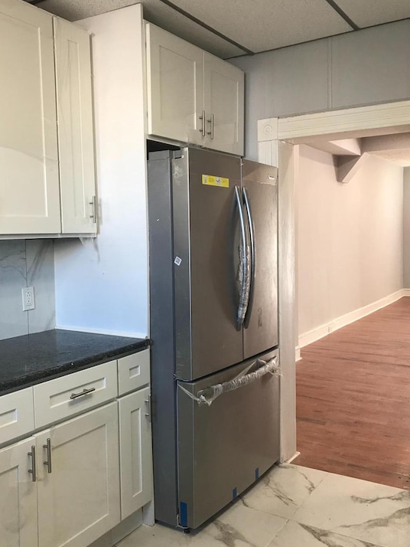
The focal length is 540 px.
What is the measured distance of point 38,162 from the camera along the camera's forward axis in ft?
7.37

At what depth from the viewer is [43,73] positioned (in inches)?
88.6

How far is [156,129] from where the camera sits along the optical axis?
2.44 metres

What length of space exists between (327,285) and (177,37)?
15.4 feet

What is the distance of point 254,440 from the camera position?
2.83 meters

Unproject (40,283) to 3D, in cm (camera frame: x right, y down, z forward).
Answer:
(-83, 5, 270)

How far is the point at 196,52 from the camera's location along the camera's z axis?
8.95 feet

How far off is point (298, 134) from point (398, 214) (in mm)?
7865

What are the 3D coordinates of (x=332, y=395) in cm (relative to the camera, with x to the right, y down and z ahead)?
(105, 101, 442)

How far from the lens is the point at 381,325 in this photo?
24.6ft

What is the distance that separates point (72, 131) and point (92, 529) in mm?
1696

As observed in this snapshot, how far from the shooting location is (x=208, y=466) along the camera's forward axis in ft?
8.11

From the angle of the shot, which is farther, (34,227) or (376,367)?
(376,367)

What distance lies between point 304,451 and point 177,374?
137 cm

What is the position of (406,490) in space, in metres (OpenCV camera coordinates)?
(1.05, 1.13, 2.81)

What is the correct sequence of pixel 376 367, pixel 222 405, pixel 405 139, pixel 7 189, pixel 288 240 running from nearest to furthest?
pixel 7 189, pixel 222 405, pixel 288 240, pixel 376 367, pixel 405 139

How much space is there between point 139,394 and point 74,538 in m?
0.63

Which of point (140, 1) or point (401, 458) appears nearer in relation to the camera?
point (140, 1)

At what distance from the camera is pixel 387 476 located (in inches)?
118

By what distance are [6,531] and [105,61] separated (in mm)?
1980

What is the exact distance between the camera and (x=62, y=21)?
2343 mm

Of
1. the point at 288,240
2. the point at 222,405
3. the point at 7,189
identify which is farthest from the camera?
the point at 288,240

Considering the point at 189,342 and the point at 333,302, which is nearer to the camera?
the point at 189,342
